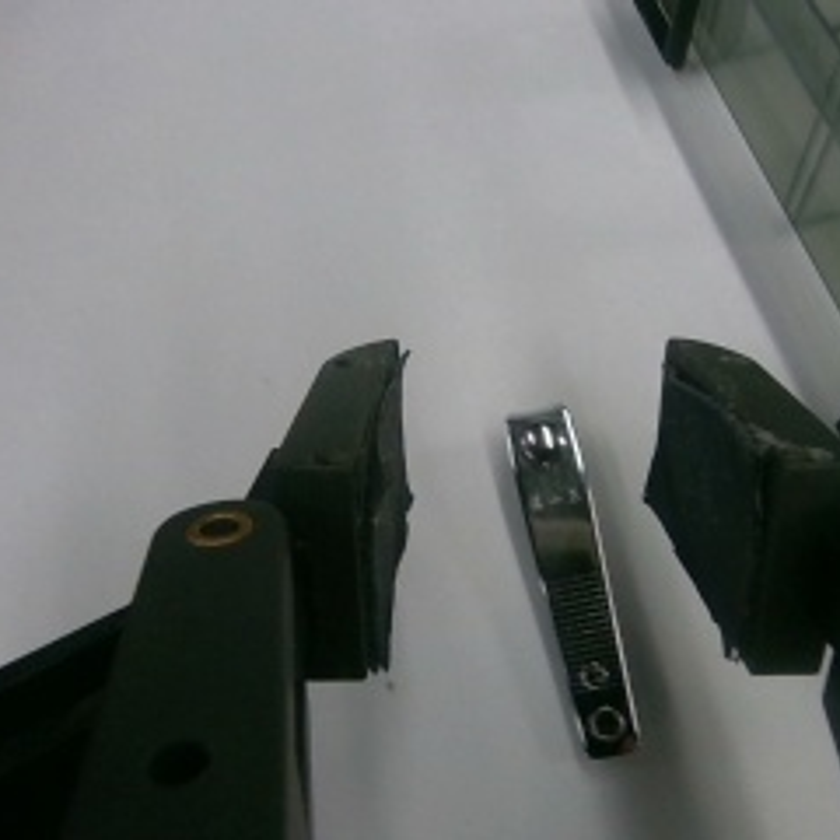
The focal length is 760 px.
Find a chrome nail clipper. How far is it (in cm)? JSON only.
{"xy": [572, 586], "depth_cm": 12.4}
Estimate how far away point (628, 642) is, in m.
0.128
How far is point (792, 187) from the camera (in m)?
0.148
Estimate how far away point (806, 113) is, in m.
0.131
